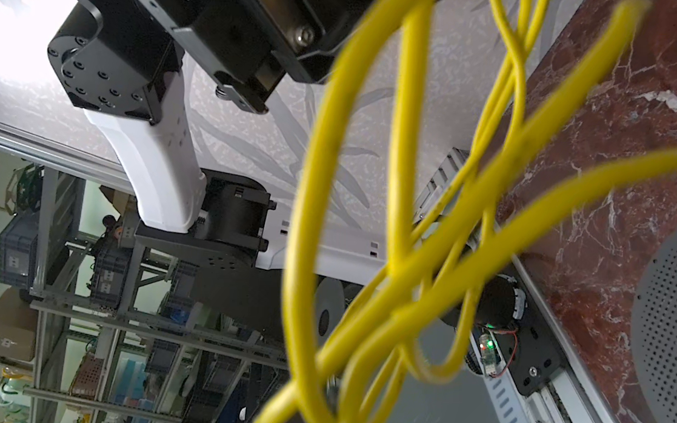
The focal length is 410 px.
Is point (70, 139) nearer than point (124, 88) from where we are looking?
No

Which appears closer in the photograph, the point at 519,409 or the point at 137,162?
the point at 137,162

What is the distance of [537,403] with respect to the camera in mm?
496

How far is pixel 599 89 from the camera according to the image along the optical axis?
1.726ft

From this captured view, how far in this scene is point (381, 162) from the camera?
31.88 inches

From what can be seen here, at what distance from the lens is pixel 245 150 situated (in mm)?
773

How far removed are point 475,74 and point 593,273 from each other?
1.233 feet

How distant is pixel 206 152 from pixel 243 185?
366mm

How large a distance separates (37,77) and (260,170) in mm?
412

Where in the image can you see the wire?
(303,206)

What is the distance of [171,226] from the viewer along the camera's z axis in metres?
0.405

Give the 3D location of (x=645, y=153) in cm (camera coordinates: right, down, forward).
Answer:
(32.5, -6.0, 45.5)

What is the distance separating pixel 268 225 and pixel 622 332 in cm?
37.0

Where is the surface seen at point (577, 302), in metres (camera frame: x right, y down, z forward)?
(0.263, 0.091, 0.485)

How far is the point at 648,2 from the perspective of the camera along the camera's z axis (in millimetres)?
487

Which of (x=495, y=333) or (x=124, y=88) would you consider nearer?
(x=124, y=88)

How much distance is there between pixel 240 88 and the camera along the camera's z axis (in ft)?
0.509

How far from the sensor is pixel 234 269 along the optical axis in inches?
17.04
